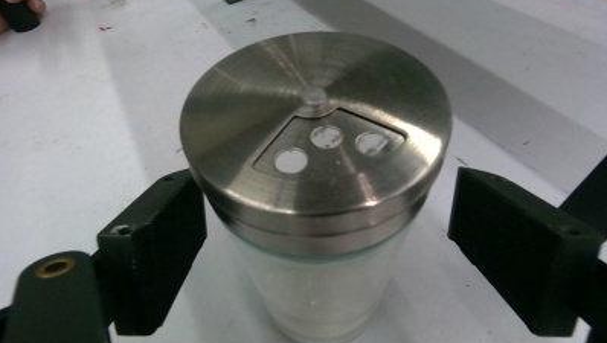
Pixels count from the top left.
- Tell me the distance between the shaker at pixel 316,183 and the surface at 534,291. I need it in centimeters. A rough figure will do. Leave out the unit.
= 5
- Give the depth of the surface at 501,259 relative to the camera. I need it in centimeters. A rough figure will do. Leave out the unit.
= 8
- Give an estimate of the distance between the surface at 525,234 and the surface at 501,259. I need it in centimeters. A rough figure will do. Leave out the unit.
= 1
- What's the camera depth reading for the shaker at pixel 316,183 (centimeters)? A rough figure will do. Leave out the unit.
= 5
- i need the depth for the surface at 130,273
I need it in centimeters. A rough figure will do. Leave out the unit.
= 6
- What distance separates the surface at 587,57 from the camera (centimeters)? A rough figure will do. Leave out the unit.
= 23
